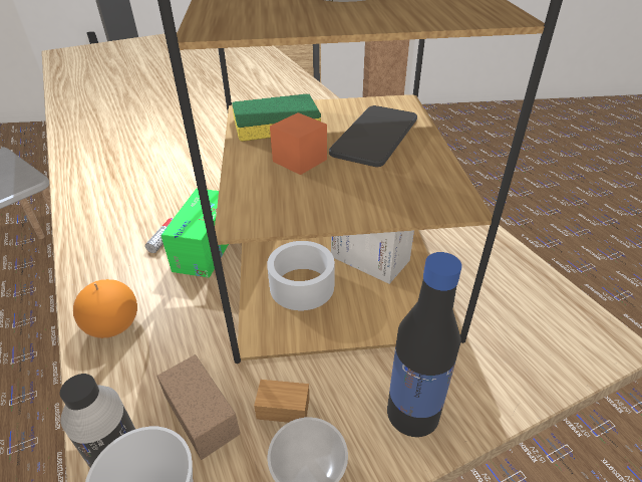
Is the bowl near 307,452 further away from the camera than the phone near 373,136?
No.

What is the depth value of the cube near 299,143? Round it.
Around 55 cm.

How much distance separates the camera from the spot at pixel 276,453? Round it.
Around 50 cm.

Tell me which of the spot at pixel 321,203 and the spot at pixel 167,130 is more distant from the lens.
The spot at pixel 167,130.

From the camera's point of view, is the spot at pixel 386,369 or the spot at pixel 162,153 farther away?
The spot at pixel 162,153.

